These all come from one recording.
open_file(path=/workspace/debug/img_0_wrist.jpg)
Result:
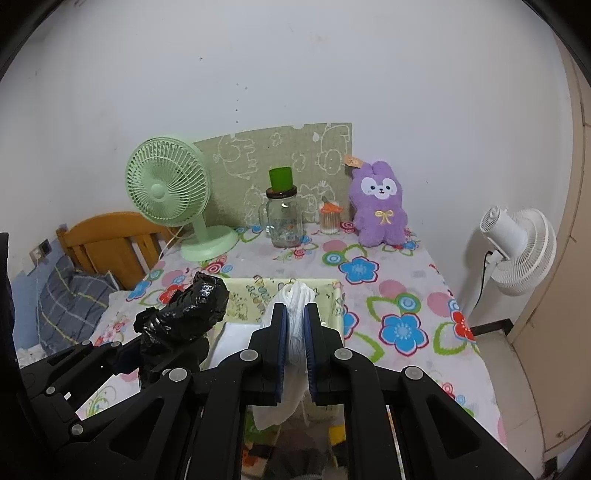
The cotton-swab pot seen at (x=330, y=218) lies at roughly 56.6 cm from the camera.
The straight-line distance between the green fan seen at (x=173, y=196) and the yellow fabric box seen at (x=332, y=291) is 36.7 cm.
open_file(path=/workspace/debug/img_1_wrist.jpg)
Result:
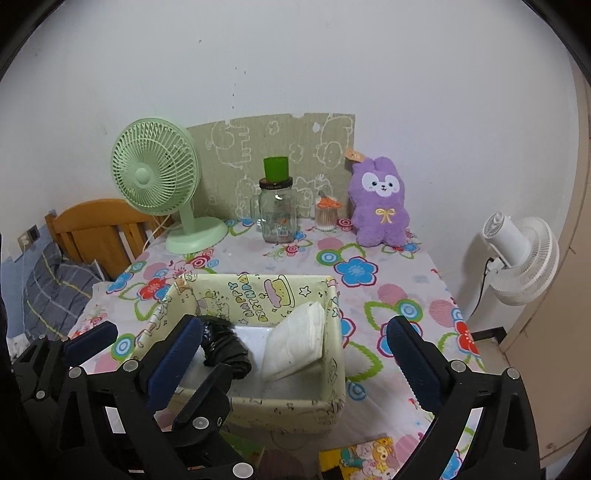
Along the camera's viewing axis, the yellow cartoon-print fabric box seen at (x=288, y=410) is 13.3 cm out.
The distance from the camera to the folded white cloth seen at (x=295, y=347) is 21.4 cm.
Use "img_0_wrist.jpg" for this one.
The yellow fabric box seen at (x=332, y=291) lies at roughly 27.8 cm from the camera.
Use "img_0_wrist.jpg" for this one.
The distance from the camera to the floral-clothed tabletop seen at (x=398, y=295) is 37.5 cm.
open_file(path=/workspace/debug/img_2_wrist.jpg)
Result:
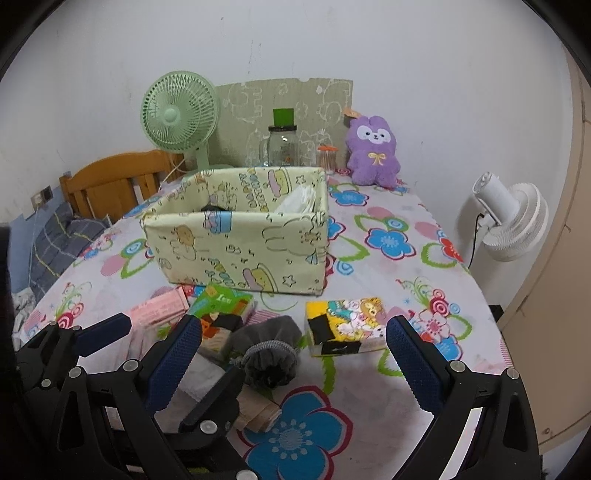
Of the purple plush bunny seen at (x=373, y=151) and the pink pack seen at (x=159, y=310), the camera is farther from the purple plush bunny.
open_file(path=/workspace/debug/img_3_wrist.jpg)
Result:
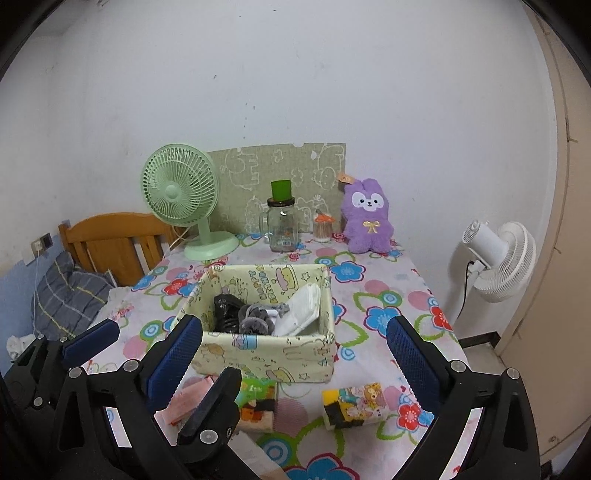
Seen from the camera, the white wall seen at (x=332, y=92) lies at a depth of 53.0 cm.
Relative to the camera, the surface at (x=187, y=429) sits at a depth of 6.1 cm.
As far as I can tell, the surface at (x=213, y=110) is 57.3 cm from the camera.
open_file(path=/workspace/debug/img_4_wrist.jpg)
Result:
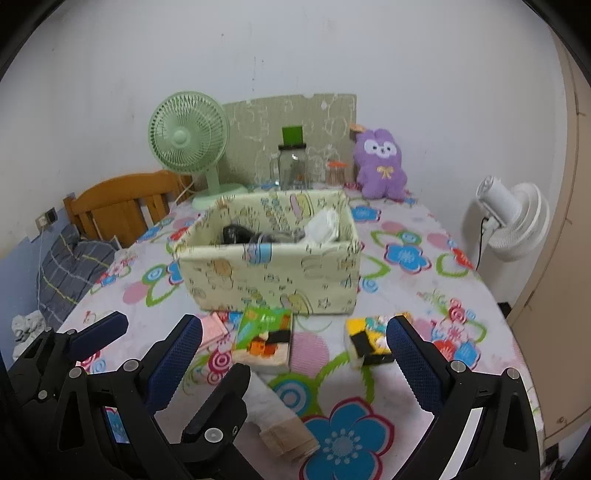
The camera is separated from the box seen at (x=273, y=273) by 22.2 cm.
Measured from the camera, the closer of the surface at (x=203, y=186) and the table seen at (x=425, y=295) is the table seen at (x=425, y=295).
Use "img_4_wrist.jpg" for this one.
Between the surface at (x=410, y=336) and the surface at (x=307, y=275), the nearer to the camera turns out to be the surface at (x=410, y=336).
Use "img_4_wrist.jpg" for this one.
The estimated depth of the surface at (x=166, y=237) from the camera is 46.8 cm.
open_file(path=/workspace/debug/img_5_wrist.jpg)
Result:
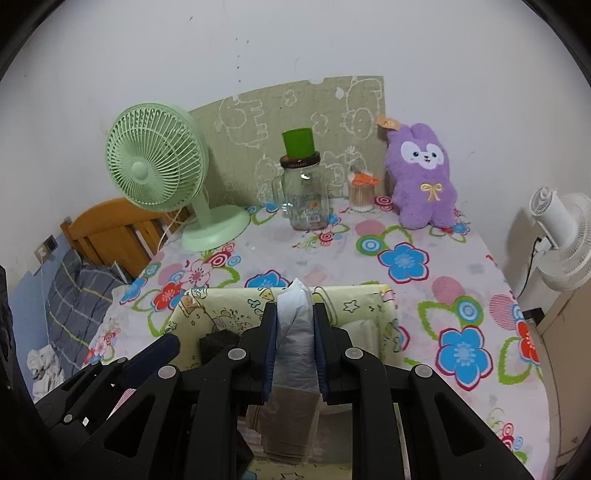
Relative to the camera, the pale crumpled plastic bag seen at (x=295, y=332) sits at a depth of 10.8 cm.
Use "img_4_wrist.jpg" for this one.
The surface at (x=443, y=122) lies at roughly 51.3 cm from the camera.
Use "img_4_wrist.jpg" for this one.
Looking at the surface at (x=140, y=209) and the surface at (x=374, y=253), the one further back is the surface at (x=140, y=209).
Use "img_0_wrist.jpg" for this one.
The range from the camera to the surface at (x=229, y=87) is 47.2 cm.
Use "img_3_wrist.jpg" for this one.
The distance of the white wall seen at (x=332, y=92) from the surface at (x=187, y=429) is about 72.4 cm.
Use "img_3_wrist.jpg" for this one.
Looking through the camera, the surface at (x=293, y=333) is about 30.5 cm away.
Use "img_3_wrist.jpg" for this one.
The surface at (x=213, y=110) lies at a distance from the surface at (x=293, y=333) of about 66.4 cm.
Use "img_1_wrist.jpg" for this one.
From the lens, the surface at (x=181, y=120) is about 49.2 cm away.
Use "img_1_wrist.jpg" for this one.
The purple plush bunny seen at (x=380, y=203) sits 45.6 cm from the camera.
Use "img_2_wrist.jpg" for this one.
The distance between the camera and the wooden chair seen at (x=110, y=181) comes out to 72.6 cm.
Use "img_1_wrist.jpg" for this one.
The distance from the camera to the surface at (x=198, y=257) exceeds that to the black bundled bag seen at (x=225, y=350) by 25.0 cm.
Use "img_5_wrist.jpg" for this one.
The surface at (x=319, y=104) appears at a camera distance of 40.2 cm.
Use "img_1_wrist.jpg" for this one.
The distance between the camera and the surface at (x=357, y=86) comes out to 42.4 cm.
